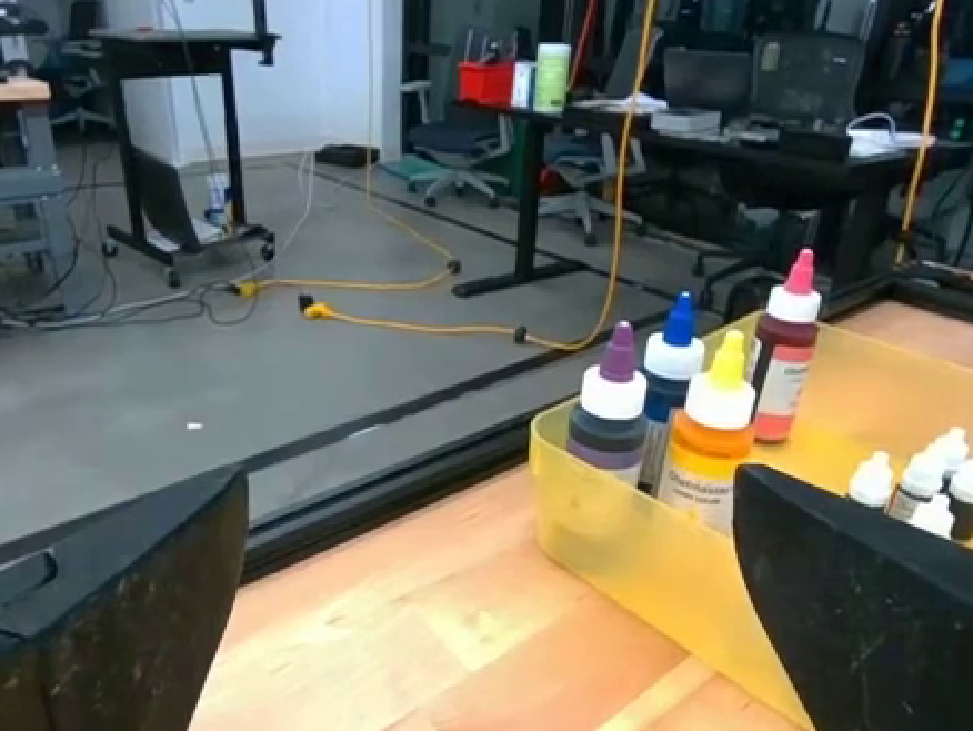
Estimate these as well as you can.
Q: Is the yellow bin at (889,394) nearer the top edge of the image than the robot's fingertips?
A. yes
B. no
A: A. yes
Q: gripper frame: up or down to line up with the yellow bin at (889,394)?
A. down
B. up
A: A. down
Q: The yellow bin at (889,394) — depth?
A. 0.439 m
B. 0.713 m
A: A. 0.439 m
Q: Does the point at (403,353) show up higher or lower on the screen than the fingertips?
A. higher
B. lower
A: A. higher
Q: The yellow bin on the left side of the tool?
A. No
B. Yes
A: A. No
